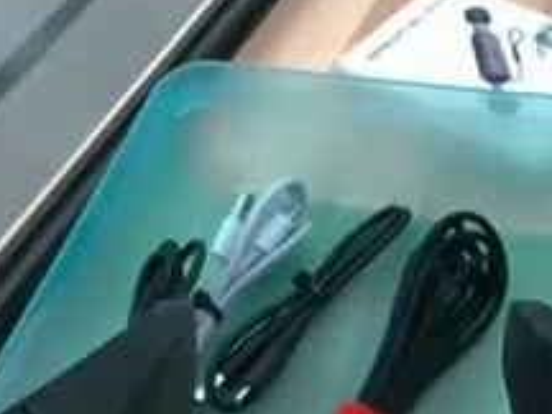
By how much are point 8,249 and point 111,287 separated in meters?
0.077

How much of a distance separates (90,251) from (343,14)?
0.749 feet

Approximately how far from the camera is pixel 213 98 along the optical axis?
34.1cm

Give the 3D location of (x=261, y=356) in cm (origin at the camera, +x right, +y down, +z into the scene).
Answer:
(-0.5, 5.5, 30.9)

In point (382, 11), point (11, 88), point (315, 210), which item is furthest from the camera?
point (11, 88)

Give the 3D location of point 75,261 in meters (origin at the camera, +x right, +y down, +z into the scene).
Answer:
(-0.070, 0.019, 0.291)

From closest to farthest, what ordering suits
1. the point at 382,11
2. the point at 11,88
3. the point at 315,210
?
the point at 315,210, the point at 382,11, the point at 11,88

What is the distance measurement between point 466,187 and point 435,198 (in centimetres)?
1.4

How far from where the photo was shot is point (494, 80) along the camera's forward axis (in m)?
0.384

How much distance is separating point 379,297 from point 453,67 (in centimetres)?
12.8

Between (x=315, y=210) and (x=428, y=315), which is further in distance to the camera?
(x=315, y=210)

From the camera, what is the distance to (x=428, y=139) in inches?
12.96

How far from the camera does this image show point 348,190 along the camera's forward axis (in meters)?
0.360

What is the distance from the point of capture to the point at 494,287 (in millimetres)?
311

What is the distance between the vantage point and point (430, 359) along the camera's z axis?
0.293 meters

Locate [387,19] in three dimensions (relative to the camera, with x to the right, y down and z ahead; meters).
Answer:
(0.061, -0.103, 0.453)

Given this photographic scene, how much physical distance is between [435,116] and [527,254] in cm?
7.0

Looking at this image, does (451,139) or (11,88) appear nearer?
(451,139)

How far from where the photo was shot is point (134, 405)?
0.075 metres

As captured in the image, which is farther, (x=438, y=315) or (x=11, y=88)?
(x=11, y=88)

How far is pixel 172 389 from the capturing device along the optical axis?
0.287 ft

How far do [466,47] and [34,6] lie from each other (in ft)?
6.556

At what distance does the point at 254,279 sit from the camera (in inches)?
13.45
